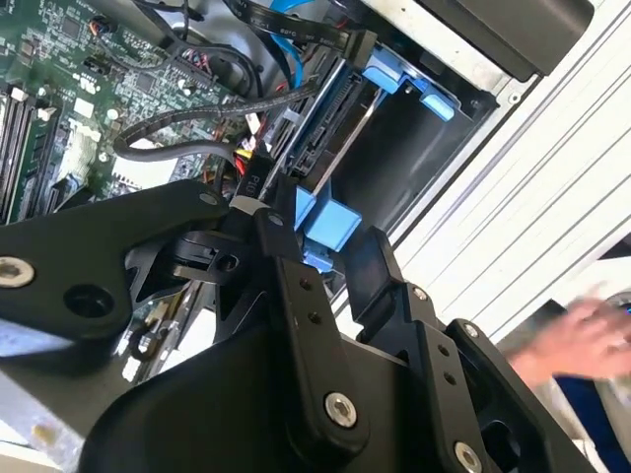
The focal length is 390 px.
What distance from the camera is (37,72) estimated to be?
30.1 cm

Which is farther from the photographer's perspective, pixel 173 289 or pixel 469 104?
pixel 469 104

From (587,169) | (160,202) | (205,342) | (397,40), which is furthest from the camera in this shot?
(587,169)

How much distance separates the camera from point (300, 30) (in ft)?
0.466

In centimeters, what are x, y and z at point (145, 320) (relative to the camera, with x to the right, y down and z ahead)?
(-18.3, 9.3, 42.1)

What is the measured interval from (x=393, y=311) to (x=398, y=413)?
0.040 metres

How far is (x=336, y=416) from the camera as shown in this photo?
0.064 meters

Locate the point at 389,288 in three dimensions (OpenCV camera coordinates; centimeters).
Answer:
(2.4, 1.7, 12.6)

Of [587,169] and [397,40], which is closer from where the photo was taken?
[397,40]

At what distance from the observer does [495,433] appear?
0.098 metres

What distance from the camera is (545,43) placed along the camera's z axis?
154mm

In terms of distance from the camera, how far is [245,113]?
7.80 inches

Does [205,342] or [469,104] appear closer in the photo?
[469,104]

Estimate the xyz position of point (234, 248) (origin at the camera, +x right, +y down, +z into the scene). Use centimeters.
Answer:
(-2.2, 0.4, 11.0)

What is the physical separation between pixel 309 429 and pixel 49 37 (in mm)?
350

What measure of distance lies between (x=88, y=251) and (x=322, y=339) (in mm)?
48

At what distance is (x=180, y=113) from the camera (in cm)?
17.6

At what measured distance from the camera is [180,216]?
9.7 centimetres

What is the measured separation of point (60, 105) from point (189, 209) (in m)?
0.291

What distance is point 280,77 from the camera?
1.003ft

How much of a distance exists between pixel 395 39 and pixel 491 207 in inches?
10.36

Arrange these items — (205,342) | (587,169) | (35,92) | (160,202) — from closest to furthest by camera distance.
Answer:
(160,202)
(205,342)
(35,92)
(587,169)

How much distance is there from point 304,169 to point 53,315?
5.84 inches
